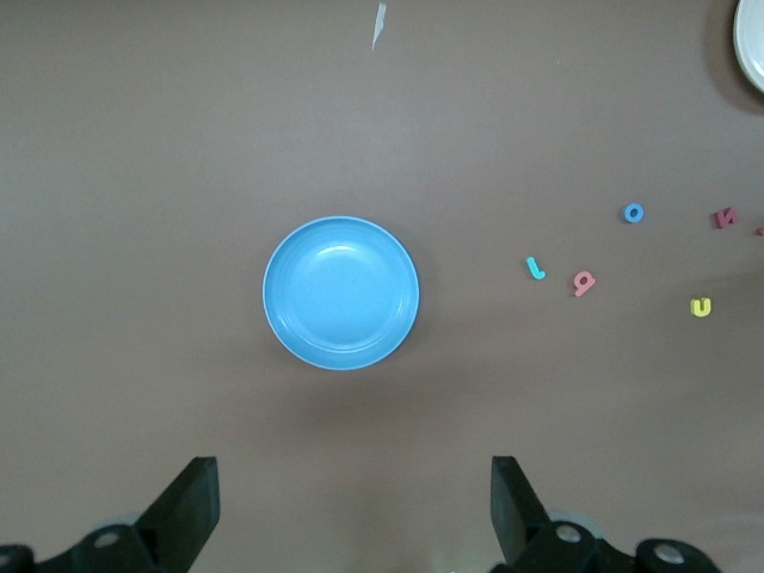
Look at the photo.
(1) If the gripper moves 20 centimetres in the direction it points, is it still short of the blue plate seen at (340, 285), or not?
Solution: yes
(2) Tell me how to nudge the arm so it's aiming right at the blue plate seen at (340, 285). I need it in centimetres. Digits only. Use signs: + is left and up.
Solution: 4.9, 3.1
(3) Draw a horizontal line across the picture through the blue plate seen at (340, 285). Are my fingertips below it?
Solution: yes
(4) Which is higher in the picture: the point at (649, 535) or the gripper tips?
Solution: the gripper tips
